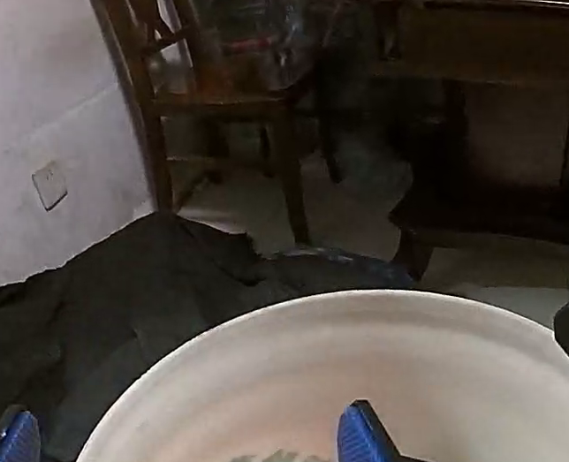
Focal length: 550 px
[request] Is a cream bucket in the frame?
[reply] Yep
